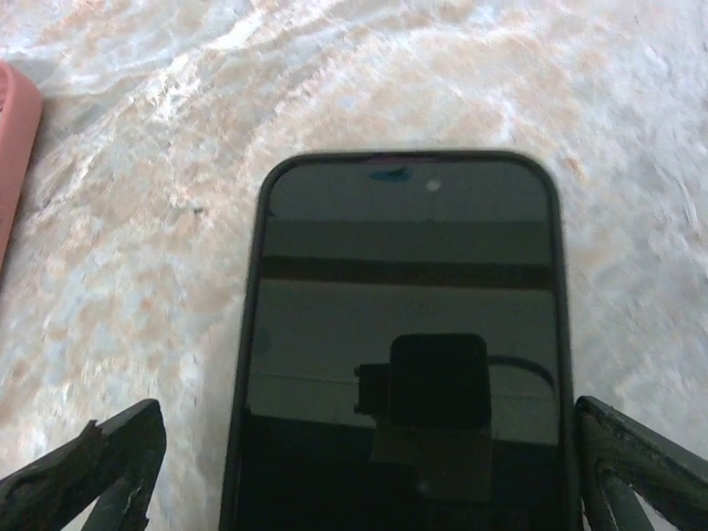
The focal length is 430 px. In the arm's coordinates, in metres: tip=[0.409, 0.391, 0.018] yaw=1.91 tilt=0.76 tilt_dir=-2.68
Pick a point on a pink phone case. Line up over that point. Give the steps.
Pink phone case: at (20, 99)
Spot straight below the gripper: (367, 424)
Error right in the image: about -0.106 m
Error up in the image: about 0.094 m
Image right, in the arm's axes = (cos(yaw), sin(yaw)) = (cos(1.91), sin(1.91)) = (-0.333, 0.943)
Image up, in the arm's axes = (-sin(yaw), cos(yaw)) = (-0.943, -0.333)
Move = error right * image right + error up * image up = -0.106 * (-0.333, 0.943) + 0.094 * (-0.943, -0.333) = (-0.053, -0.131) m
Goal = tip + move = (0.409, 0.391) + (-0.053, -0.131) = (0.356, 0.260) m
Length of the move = sqrt((-0.053)^2 + (-0.131)^2) = 0.141 m
Lined up already (within 0.02 m)? 0.141 >= 0.02, so no
